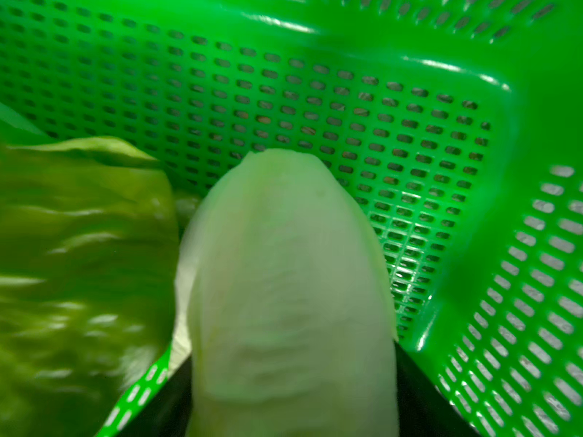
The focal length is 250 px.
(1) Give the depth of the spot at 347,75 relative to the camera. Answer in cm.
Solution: It's 12.2 cm away.
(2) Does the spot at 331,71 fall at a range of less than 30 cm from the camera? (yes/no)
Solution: Yes.
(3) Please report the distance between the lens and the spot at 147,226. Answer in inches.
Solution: Looks like 3.7 in.
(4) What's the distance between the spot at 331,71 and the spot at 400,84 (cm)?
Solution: Estimated: 3.5 cm.
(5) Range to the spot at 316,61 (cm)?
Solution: Looks like 12.1 cm.
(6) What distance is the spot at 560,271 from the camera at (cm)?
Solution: 10.2 cm from the camera.
